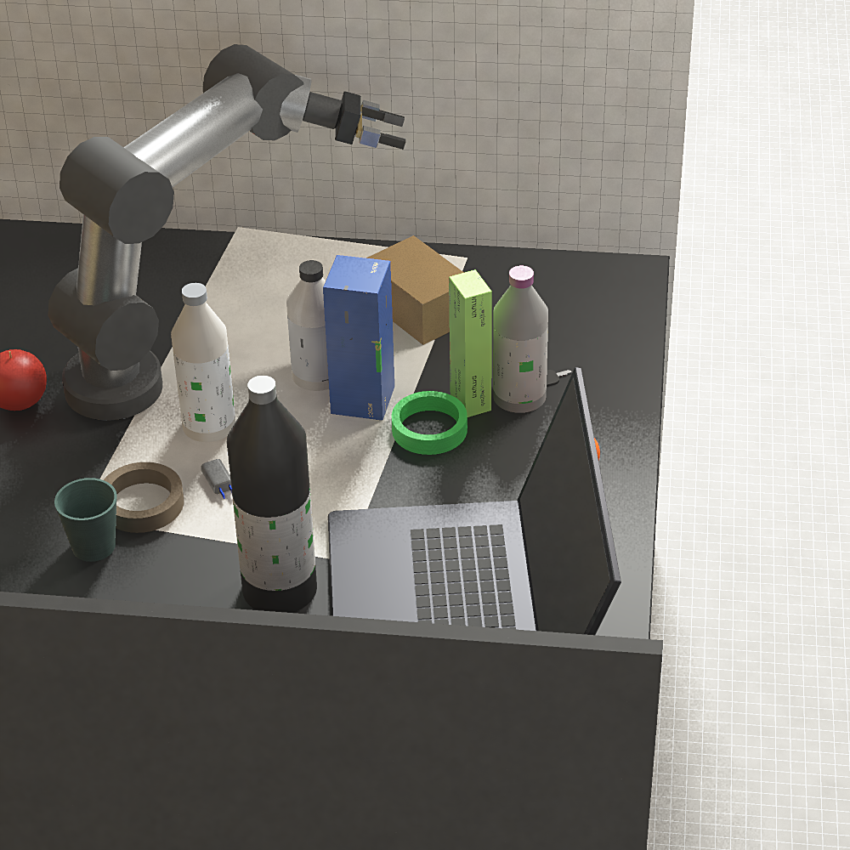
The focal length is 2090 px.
Where along the depth axis is the box at (359, 337), counting from the camera? A rough figure will do.

2.6m

Camera distance of the bottle at (202, 369)? A rough figure will do.

2.6m

How much larger is the depth of the spot at (787, 2) than that of the spot at (477, 338)? A rough figure will do.

2.2m

What's the z-distance of the spot at (472, 504) from the camera? A rough figure will do.

2.5m

I'd like to know which is nearer the camera: the spot at (282, 569) or the spot at (815, 354).

the spot at (282, 569)

Estimate how far from the lens the spot at (532, 546) is. A rough figure will do.

2.5m

From where this photo was taken, how far away is the spot at (198, 389)? A rough figure will do.

2.6m

Roughly how far is the box at (359, 337) from the bottle at (202, 369) in the actual scene? A rough figure will do.

0.2m

